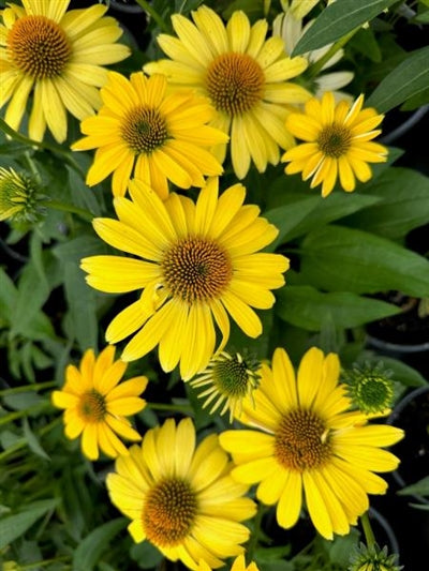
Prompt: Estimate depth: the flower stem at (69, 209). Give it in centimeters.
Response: 41.5

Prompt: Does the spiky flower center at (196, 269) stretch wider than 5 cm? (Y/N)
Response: N

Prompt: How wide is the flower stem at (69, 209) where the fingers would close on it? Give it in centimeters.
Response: 0.3

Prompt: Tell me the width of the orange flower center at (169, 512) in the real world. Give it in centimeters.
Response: 2.5

